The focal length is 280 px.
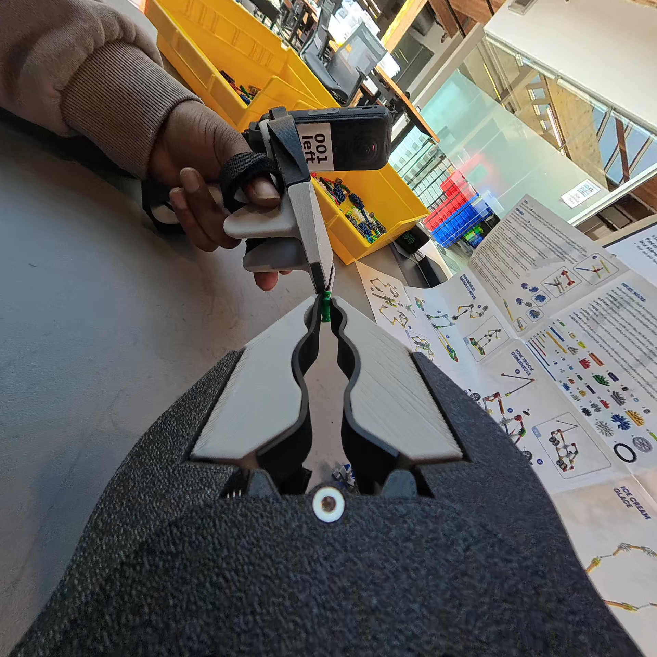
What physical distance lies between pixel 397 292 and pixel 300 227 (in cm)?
36.3

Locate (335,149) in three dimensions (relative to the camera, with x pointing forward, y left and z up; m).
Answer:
(0.235, -0.006, 0.152)

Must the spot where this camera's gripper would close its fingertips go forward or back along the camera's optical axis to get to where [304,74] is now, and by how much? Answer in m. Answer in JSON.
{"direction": "forward", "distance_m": 0.421}

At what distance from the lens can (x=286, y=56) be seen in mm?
568

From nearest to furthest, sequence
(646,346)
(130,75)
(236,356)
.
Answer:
1. (236,356)
2. (130,75)
3. (646,346)

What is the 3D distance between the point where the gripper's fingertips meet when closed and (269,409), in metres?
0.087

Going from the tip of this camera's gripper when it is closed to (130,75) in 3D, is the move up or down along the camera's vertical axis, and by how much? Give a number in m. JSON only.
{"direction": "up", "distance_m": 0.158}

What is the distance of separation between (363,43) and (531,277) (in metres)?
4.022

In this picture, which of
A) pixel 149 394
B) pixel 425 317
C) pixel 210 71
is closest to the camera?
pixel 149 394

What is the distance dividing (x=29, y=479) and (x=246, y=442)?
0.399 feet

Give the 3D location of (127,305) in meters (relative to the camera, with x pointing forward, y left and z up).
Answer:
(0.181, 0.132, 0.015)

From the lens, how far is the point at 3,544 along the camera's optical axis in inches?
4.08

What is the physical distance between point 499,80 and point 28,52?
621.2cm

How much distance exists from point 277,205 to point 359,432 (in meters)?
0.148

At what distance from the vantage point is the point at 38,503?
0.374 feet

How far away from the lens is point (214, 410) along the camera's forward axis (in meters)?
0.075

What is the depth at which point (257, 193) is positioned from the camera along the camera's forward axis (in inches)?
6.50

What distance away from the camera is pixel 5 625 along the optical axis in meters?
0.095

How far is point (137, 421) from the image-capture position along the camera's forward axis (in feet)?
0.495

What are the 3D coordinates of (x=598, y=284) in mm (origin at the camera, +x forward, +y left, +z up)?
(351, -344, 56)

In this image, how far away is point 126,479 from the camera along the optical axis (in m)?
0.059

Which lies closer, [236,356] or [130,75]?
[236,356]

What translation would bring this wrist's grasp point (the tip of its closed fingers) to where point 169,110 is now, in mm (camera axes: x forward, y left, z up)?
(43, 113, 141)

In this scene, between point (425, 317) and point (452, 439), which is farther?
point (425, 317)

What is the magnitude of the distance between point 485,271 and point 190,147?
472 millimetres

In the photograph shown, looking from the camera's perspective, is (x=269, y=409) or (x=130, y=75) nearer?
(x=269, y=409)

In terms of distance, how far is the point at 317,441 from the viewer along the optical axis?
0.718ft
